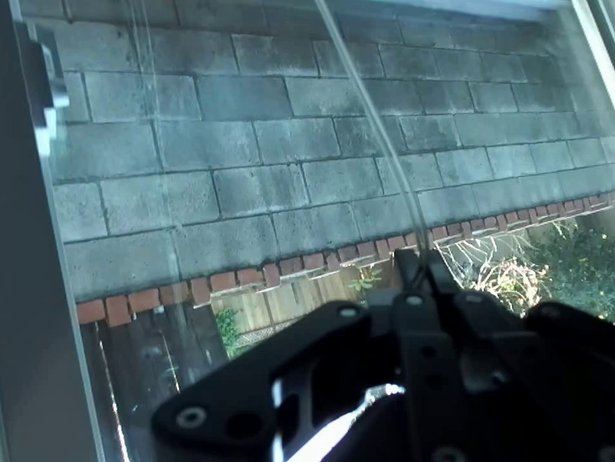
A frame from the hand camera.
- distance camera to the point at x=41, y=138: 0.24 m.
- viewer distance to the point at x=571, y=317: 0.12 m.
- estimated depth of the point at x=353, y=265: 2.03 m.
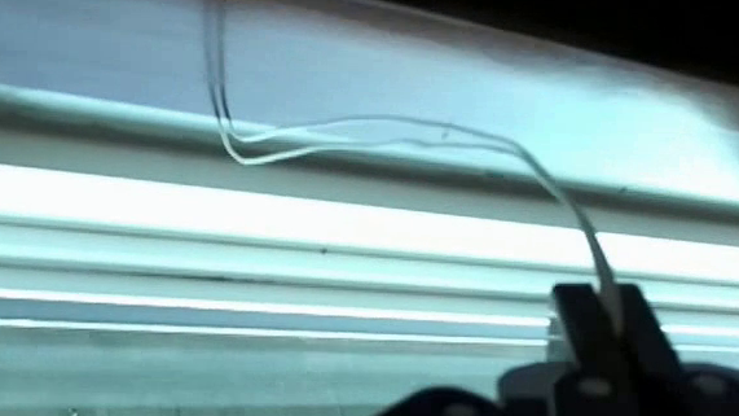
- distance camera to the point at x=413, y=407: 0.12 m.
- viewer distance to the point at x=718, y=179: 0.49 m.
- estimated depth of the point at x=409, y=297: 0.52 m.
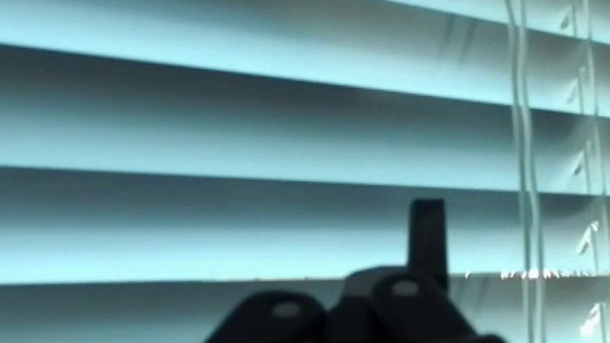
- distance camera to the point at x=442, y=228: 0.15 m.
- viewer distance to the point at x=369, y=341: 0.12 m.
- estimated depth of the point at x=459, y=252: 0.22 m.
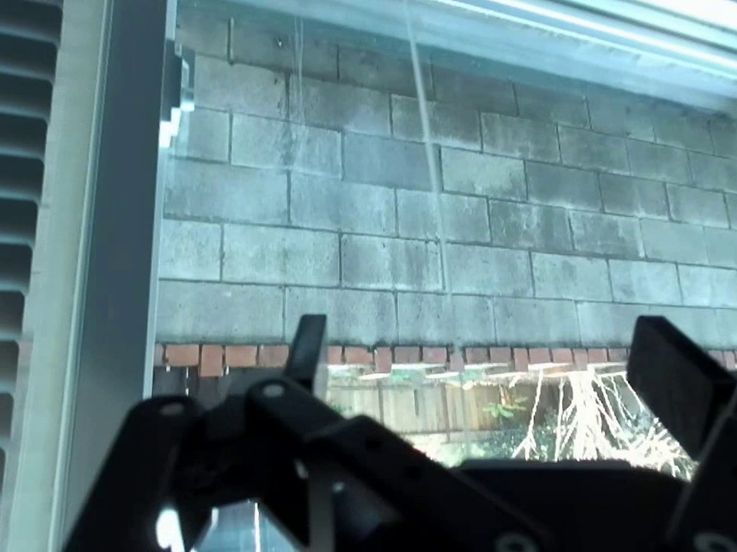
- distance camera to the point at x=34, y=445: 0.25 m.
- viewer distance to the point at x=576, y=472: 0.09 m.
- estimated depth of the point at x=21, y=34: 0.28 m.
